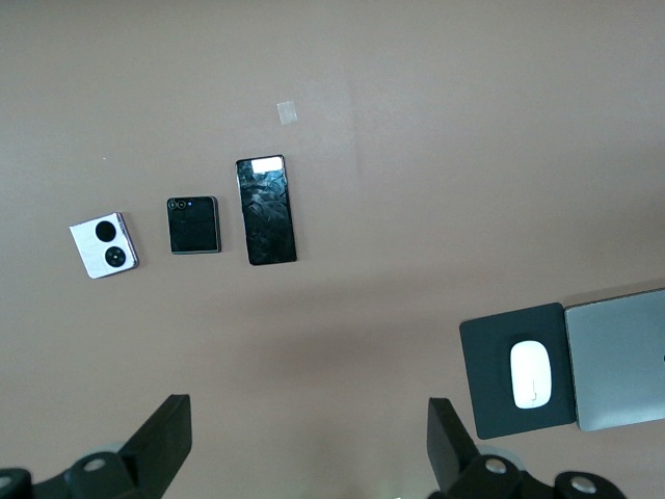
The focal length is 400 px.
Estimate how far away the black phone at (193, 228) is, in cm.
59.3
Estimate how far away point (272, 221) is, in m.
0.600
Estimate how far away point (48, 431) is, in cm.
66.0
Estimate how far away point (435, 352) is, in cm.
63.3
